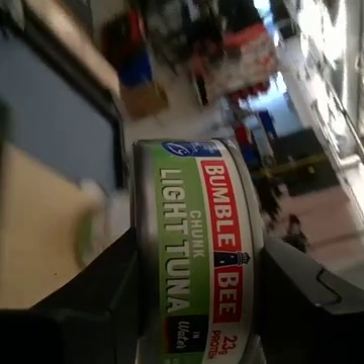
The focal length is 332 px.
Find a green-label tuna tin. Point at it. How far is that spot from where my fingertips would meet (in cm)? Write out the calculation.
Where the fingertips would meet: pixel (188, 240), depth: about 10.9 cm
Green-label tuna tin: pixel (199, 264), depth: about 8.2 cm
Forward = object depth - fingertip depth = 8.2 - 10.9 = -2.7 cm
Right of the fingertips: about 0.0 cm
Down from the fingertips: about 0.2 cm
Distance = sqrt(forward^2 + right^2 + down^2) = sqrt((-2.7)^2 + 0.0^2 + 0.2^2) = 2.7 cm
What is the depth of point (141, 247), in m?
0.082
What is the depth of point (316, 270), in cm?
7.3
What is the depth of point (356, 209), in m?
3.768
